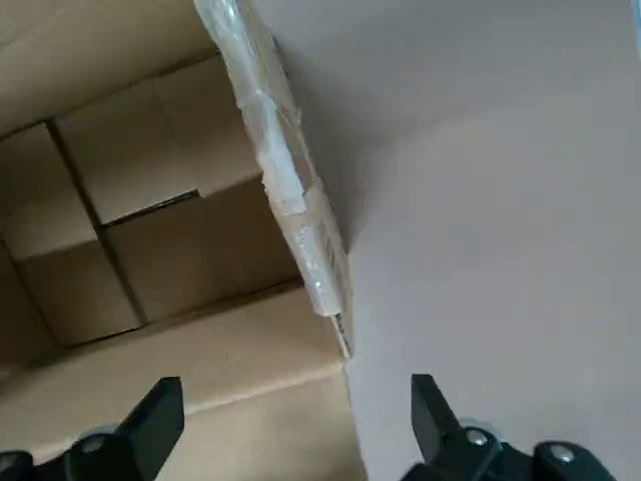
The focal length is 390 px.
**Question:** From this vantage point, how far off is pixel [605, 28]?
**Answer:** About 0.336m

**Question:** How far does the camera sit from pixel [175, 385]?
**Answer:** About 0.134m

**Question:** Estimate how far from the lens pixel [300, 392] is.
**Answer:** About 0.203m

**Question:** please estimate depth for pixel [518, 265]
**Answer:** About 0.385m

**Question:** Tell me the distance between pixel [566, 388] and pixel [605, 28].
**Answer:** About 0.351m

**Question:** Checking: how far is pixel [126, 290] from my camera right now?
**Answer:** About 0.407m

